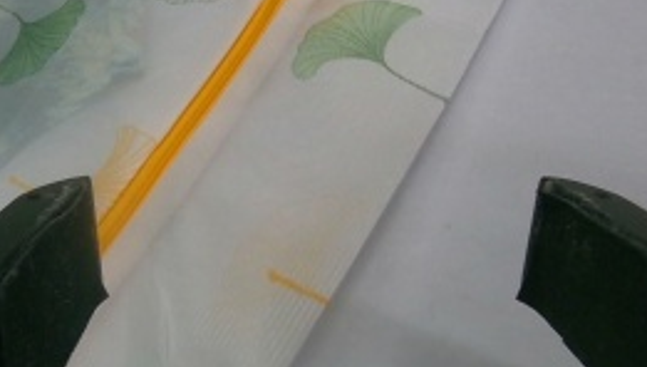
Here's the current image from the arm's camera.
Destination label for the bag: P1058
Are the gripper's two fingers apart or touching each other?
Apart

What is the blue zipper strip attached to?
The zipper strip is orange-yellow, not blue, and it is on a translucent bag with printed leaves.

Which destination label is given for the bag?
The bag's destination label is P1058.

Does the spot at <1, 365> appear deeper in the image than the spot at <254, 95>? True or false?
False.

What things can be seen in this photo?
Leaf-print bag, pale surface, two gripper fingers

